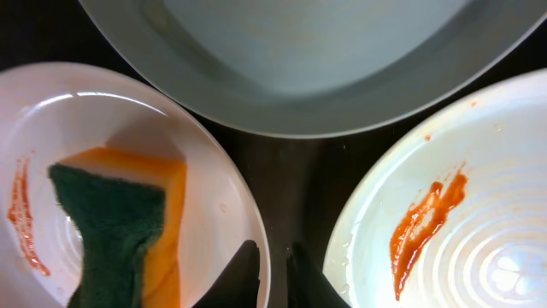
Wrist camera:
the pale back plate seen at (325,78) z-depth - 0.125 m.
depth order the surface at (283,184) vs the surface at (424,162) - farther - The surface at (283,184).
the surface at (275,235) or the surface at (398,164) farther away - The surface at (275,235).
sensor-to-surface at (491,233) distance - 0.128 m.
